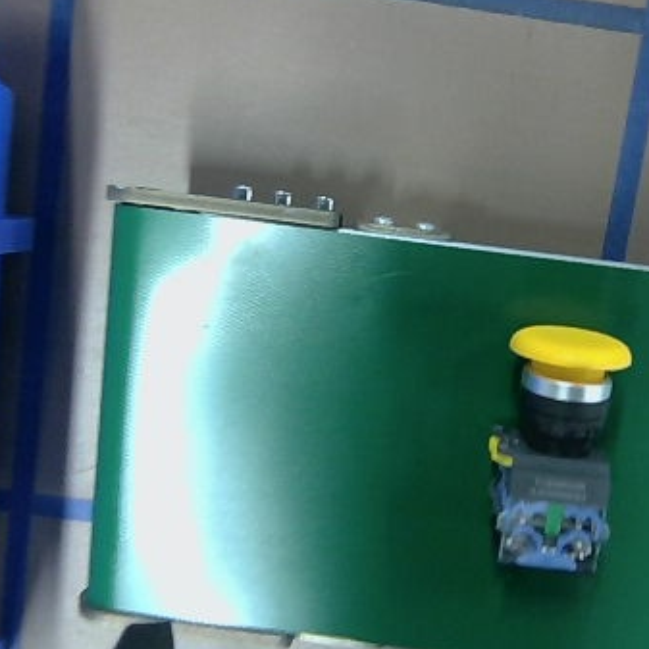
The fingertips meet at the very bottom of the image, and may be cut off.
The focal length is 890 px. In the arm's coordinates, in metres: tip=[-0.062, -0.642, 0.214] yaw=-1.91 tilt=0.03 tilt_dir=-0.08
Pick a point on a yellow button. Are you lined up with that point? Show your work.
Yellow button: pixel (563, 353)
Going straight down, the gripper lands at: (428, 443)
Error right in the picture ≈ 0.044 m
Error up in the picture ≈ 0.034 m
Picture right, in the arm's axes = (cos(yaw), sin(yaw)) = (cos(-1.91), sin(-1.91)) = (-0.333, -0.943)
Picture up, in the arm's axes = (-sin(yaw), cos(yaw)) = (0.943, -0.333)
Move = error right × picture right + error up × picture up = 0.044 × (-0.333, -0.943) + 0.034 × (0.943, -0.333) = (0.017, -0.053) m
Target = tip + move = (-0.062, -0.642) + (0.017, -0.053) = (-0.045, -0.695) m
Length of the move = √(0.017² + (-0.053)²) = 0.056 m
Lined up (within 0.02 m)? 0.056 ≥ 0.02, so no
